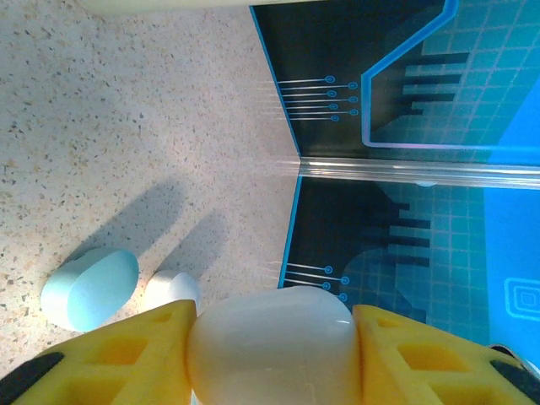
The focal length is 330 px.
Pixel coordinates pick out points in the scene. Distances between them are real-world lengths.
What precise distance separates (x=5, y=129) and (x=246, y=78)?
32.9 cm

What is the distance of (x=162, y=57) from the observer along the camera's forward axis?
274 millimetres

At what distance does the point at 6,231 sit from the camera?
0.549 ft

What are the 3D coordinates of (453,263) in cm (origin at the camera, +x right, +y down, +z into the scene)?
(38.3, 12.9, 68.0)

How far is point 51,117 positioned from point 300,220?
65.9cm

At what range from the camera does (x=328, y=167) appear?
81.8 cm

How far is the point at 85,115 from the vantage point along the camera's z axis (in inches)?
8.17

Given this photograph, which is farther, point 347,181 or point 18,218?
point 347,181

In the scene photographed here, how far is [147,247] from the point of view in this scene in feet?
0.901

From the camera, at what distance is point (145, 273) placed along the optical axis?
0.275 metres

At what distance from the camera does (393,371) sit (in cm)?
5.7

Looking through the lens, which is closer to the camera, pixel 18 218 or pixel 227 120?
pixel 18 218

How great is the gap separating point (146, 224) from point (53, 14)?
153 mm

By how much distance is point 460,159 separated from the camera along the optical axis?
721 millimetres

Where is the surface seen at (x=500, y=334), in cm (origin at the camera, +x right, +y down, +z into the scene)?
(43.3, 24.9, 61.0)

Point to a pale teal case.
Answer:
(90, 288)

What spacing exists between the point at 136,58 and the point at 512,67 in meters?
0.535

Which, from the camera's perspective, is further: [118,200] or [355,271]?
[355,271]
